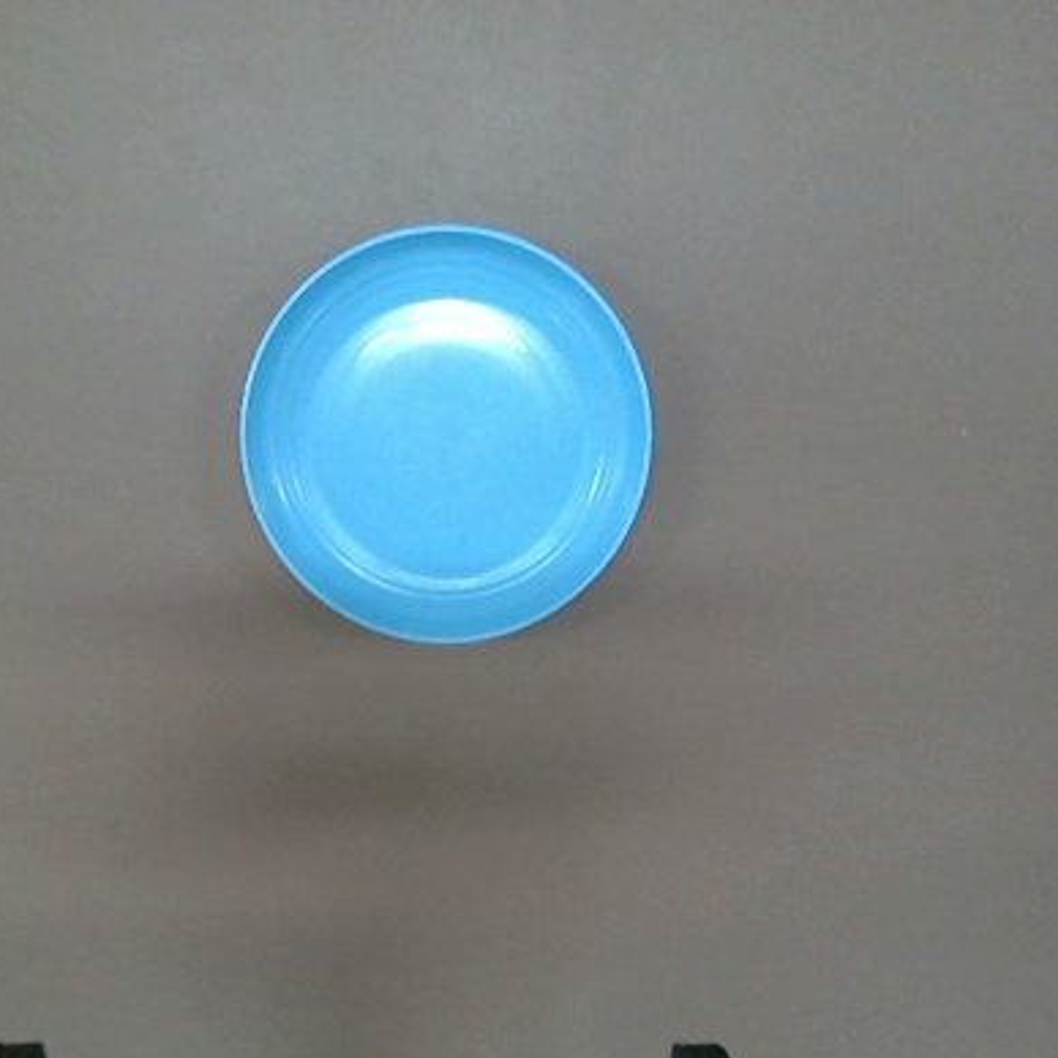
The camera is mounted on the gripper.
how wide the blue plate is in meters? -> 0.195
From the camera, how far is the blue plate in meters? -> 0.517
